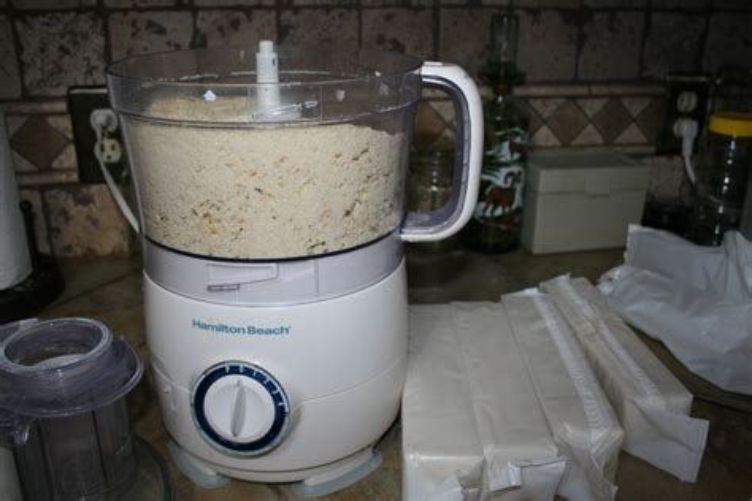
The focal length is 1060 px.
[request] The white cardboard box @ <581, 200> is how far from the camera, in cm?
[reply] 119.0 cm
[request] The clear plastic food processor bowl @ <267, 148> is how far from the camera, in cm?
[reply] 71.0 cm
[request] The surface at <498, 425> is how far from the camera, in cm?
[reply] 79.8 cm
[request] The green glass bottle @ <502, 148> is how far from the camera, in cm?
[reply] 115.3 cm
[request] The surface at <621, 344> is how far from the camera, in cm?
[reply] 90.2 cm
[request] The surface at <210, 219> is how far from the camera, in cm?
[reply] 72.9 cm
